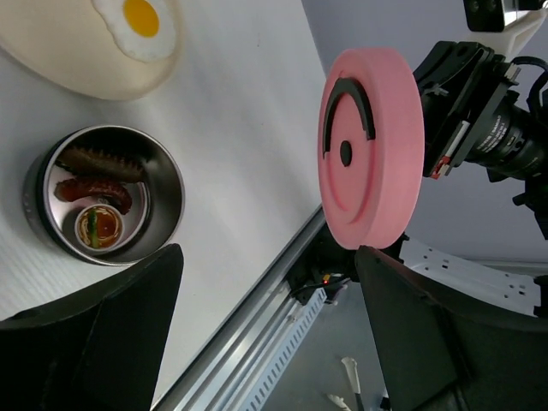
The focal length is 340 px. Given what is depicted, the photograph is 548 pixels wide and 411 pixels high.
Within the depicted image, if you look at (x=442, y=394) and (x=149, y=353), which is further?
(x=149, y=353)

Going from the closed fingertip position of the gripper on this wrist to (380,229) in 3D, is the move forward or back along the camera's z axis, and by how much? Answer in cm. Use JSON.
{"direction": "forward", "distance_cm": 3.0}

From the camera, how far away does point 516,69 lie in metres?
0.23

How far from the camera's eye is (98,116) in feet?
1.06

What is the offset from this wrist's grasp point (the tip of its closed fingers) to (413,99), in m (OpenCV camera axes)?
(0.067, -0.071, 0.008)

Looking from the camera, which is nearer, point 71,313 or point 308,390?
point 71,313

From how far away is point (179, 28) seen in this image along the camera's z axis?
392mm

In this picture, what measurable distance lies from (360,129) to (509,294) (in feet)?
1.36

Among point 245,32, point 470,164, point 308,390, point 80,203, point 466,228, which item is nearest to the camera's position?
point 80,203

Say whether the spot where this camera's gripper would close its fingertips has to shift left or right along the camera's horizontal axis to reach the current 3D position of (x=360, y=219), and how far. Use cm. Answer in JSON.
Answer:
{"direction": "right", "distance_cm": 5.1}

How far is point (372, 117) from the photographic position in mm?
171

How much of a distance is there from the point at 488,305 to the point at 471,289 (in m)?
0.44

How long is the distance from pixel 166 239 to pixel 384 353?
239 millimetres

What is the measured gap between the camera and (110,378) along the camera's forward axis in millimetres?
81

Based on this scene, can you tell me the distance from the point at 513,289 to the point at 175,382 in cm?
45.7

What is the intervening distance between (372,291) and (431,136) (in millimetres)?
183

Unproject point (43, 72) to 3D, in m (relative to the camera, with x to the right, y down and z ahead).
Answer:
(-0.197, -0.116, 0.280)

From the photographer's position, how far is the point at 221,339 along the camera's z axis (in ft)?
1.41

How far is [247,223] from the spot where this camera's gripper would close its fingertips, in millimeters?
331

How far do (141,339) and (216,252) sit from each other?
1.093 feet

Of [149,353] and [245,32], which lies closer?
[149,353]

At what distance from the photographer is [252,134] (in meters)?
0.49

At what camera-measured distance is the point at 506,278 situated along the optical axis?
1.536ft

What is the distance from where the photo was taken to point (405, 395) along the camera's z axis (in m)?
0.10

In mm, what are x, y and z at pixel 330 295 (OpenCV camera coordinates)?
(105, 167, 641)

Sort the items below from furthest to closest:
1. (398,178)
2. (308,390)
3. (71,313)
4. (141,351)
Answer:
(308,390), (398,178), (141,351), (71,313)

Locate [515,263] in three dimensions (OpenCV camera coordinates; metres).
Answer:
(0.543, 0.123, 0.745)
